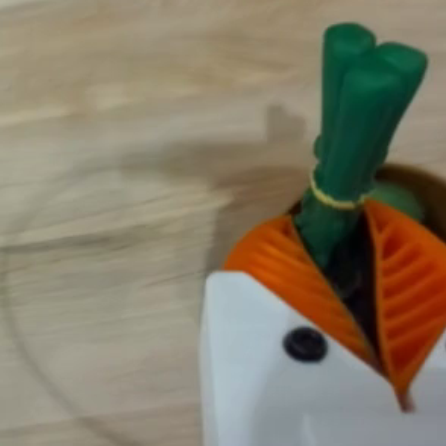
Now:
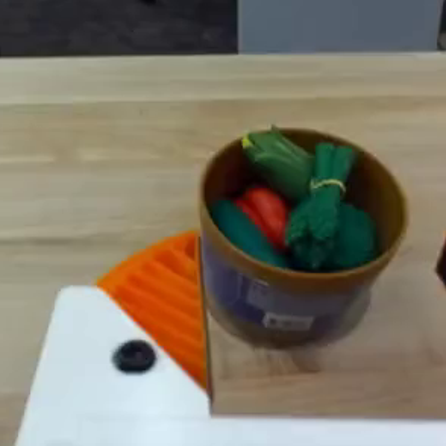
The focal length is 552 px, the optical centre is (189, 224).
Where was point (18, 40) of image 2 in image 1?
hidden
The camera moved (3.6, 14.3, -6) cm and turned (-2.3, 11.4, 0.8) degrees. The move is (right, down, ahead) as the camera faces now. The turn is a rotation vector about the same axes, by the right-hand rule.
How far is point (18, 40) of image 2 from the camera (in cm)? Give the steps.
Same point in image 1: hidden, so can't triangulate
Depth ≈ 216.6 cm
